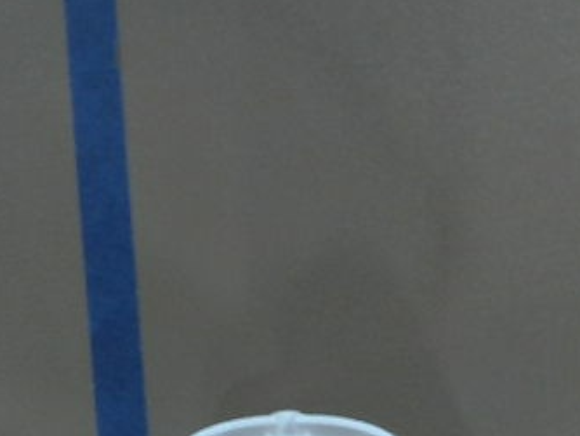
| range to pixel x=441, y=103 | 15.2 centimeters |
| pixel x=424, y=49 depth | 15.1 centimeters |
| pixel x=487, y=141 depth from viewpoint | 15.2 centimeters |
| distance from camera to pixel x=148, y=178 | 15.3 centimeters |
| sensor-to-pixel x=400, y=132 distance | 15.2 centimeters |
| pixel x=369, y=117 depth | 15.2 centimeters |
